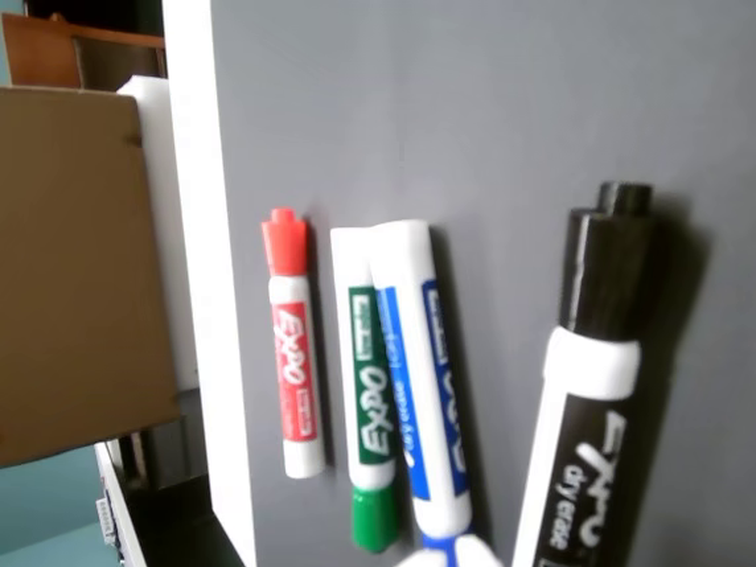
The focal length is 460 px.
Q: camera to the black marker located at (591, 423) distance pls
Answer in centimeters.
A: I'd estimate 9.0cm.
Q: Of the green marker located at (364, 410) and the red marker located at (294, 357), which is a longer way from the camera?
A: The red marker lies farther out.
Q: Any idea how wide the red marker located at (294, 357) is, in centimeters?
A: Around 1.7cm across.
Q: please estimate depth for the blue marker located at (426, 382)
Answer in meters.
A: 0.134m or so.
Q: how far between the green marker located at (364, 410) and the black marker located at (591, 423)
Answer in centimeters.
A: Around 9.1cm, point to point.
